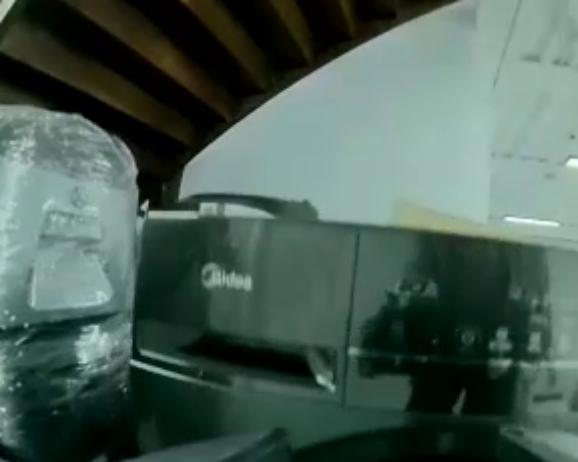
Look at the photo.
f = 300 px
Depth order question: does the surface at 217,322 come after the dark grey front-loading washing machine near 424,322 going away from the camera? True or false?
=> true
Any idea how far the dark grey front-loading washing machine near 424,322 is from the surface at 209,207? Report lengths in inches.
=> approx 43.2in
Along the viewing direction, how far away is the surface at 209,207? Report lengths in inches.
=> Its depth is about 47.4in.
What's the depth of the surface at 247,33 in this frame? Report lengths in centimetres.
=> Depth: 150.9cm.
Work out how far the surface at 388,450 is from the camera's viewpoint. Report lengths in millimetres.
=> About 186mm from the camera.
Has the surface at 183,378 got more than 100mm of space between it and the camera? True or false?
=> true
